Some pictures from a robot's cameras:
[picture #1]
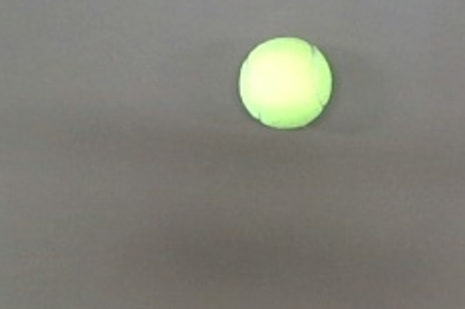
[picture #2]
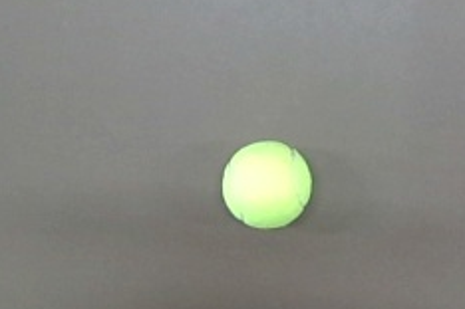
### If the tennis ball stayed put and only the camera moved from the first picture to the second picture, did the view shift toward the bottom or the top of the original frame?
the top

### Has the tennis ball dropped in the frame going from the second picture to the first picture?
no

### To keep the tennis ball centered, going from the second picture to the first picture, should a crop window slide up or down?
up

